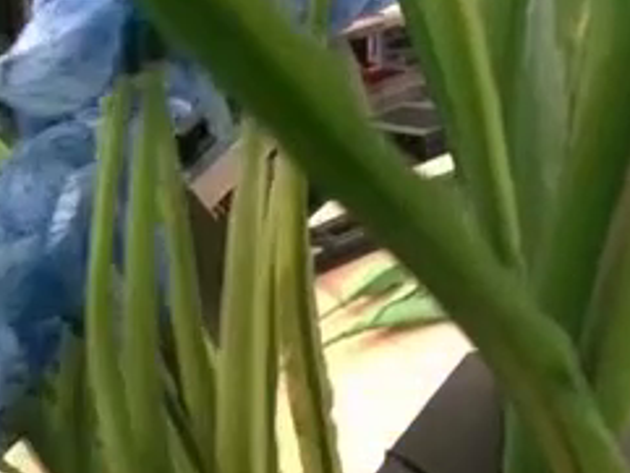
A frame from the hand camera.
What's the z-distance of the surface at <524, 463> from the camera?
around 7.0 cm
How far does the surface at <545, 103> lie from the point of view of this shot?
around 7.2 cm
Ranking the surface at <586, 118> and the surface at <333, 369> by distance from the camera, which comes out farther?
the surface at <333, 369>
Camera distance of the surface at <602, 35>?
around 6.5 cm
Can you estimate how far the surface at <333, 369> is from the surface at <495, 469>?
around 53.6 cm
What's the 3D distance the surface at <524, 463> to the surface at <586, 118>?
around 3.0 cm
For the log: distance between the surface at <545, 103> and the surface at <602, 35>?
around 0.9 cm
